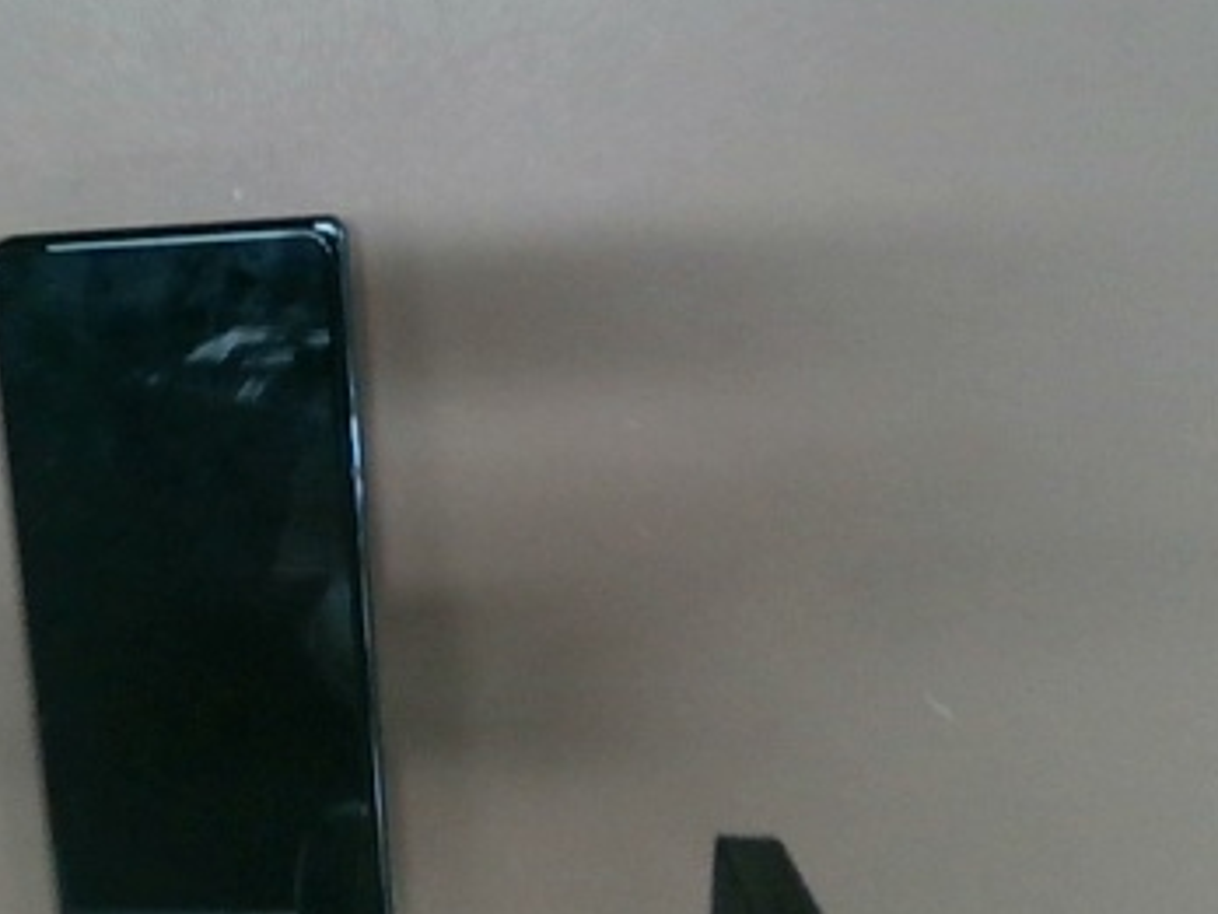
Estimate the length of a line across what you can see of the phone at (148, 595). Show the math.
Actual span ≈ 6.8 cm
Edge pixels: (27, 605), (365, 578)
Span in pixels = √((365 - 27)² + (605 - 578)²) = 339 px
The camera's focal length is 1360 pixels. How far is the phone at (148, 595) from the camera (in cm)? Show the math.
Depth = focal length × actual span / span in pixels = 1360 × 6.8 / 339 = 27.3 cm
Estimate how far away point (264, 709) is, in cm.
27.3
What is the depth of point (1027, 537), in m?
0.277
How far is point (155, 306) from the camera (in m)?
0.257
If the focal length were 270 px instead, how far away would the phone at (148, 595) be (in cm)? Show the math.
Depth = focal length × actual span / span in pixels = 270 × 6.8 / 339 = 5.4 cm
